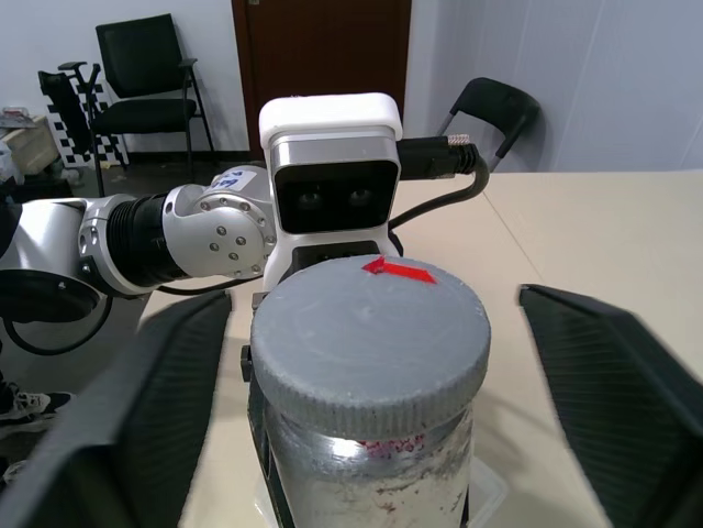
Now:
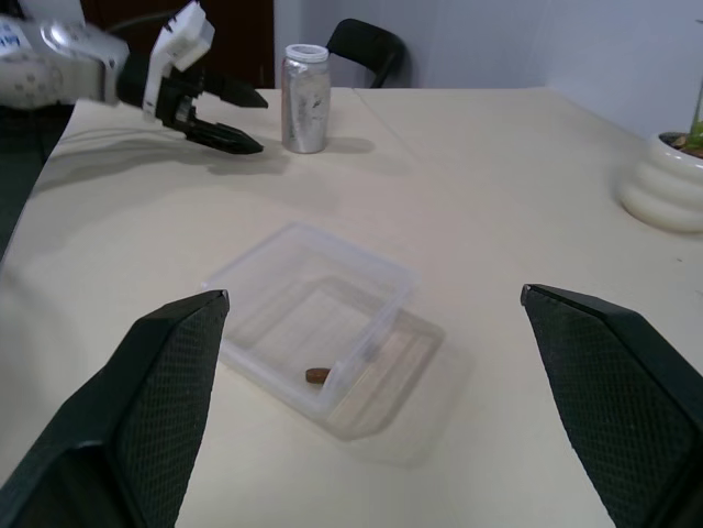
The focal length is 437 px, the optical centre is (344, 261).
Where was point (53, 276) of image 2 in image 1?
hidden
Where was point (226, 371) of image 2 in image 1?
out of view
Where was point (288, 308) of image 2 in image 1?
hidden
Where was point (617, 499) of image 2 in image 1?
on the gripper
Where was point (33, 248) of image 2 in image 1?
hidden
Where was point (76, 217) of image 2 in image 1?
hidden
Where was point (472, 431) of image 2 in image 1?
out of view
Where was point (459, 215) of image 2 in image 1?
hidden
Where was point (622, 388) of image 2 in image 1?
on the gripper
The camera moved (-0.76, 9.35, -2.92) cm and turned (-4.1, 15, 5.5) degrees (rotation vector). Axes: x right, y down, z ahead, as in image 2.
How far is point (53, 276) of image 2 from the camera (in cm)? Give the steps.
Match in image 1: hidden, so can't triangulate
Depth by eye ~ 32.7 cm
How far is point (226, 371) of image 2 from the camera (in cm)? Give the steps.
Match in image 1: out of view, so can't triangulate
Depth by eye ~ 27.5 cm
